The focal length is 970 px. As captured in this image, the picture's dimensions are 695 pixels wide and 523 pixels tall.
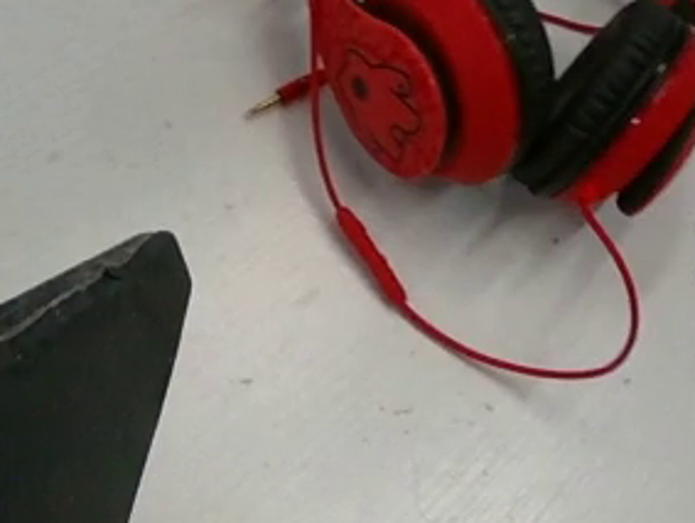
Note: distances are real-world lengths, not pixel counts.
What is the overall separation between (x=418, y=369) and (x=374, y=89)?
0.341 feet

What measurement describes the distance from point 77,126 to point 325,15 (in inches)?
3.83

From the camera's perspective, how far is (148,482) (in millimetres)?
327

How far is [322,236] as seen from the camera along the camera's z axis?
0.368 meters

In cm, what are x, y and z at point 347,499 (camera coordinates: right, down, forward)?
(0.1, 8.0, 34.0)

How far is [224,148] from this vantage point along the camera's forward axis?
0.370m

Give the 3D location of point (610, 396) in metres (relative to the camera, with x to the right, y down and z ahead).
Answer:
(0.103, 0.053, 0.376)

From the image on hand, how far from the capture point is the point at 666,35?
1.071ft

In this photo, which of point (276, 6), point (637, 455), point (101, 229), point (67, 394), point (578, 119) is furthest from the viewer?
point (276, 6)

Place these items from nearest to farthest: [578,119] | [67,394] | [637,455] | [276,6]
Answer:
[67,394]
[578,119]
[637,455]
[276,6]

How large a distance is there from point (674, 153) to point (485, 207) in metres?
0.079

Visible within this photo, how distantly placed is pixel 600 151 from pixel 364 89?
0.281ft

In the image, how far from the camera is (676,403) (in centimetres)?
38.3

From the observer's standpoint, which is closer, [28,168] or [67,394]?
[67,394]

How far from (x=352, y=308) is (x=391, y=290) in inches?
0.62

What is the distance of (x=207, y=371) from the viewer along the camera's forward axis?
342 millimetres

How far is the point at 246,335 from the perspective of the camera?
1.146 feet

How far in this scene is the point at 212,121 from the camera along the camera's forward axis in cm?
37.2

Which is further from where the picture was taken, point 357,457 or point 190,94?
point 190,94

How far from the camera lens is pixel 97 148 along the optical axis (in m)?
0.358

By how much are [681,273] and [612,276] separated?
0.034 m

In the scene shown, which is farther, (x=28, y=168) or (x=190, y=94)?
(x=190, y=94)

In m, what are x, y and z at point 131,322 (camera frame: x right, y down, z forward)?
(-0.029, 0.008, 0.138)
